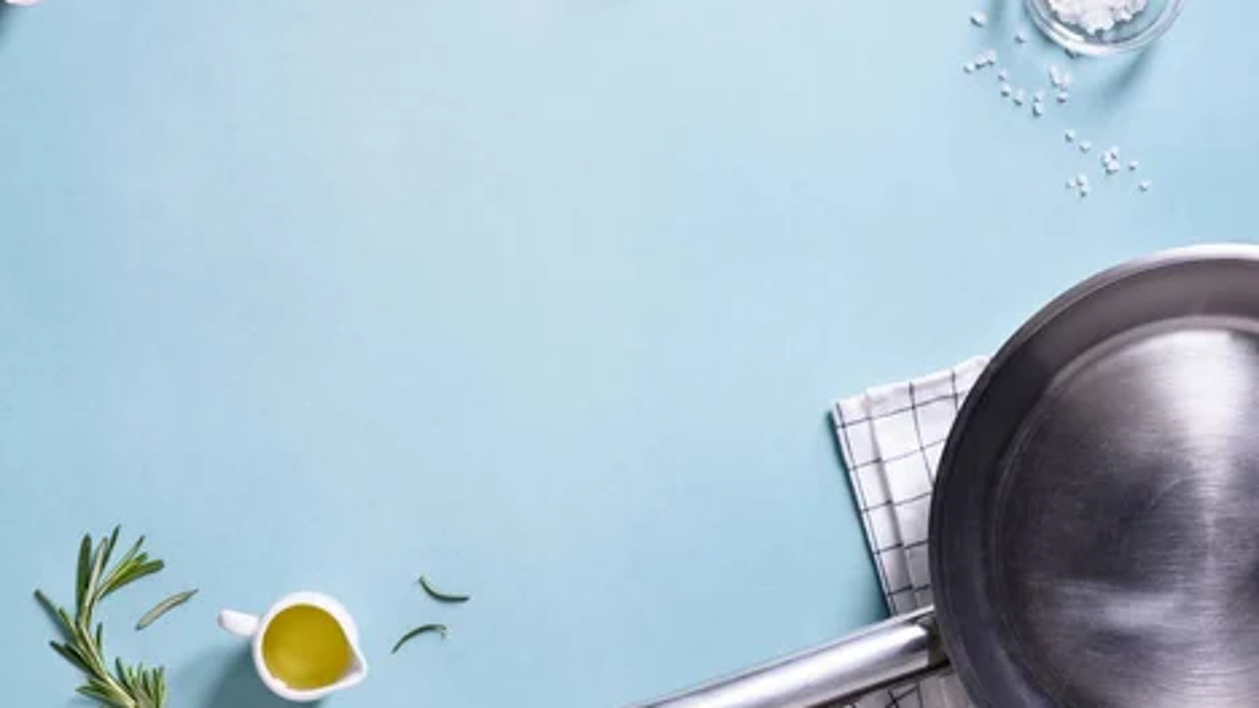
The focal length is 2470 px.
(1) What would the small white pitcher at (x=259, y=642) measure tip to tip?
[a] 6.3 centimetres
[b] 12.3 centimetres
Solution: a
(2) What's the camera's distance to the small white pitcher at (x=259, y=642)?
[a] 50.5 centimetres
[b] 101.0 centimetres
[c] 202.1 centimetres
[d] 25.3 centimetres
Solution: b
